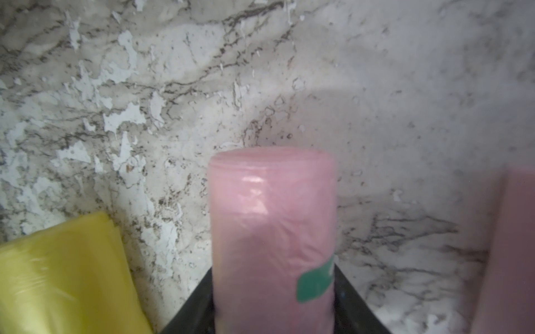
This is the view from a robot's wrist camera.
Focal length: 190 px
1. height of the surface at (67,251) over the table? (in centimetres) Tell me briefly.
Relative to the table, the height of the surface at (67,251) is 2.8 centimeters.
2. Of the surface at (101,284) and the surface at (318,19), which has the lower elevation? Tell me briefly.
The one that's lower is the surface at (318,19).
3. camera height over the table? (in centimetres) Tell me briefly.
The lens's height over the table is 9.8 centimeters.
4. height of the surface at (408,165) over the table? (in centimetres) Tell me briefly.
Relative to the table, the height of the surface at (408,165) is 0.0 centimeters.
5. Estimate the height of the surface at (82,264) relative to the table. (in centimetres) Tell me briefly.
Measured up from the table, the surface at (82,264) is at 2.6 centimeters.
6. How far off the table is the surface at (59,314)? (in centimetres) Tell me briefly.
Relative to the table, the height of the surface at (59,314) is 3.5 centimeters.
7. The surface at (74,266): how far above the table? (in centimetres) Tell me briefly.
The surface at (74,266) is 2.8 centimeters above the table.
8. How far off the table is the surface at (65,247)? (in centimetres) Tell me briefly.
Measured up from the table, the surface at (65,247) is at 2.9 centimeters.
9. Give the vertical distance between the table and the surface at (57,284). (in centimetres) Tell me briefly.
Measured up from the table, the surface at (57,284) is at 3.3 centimeters.
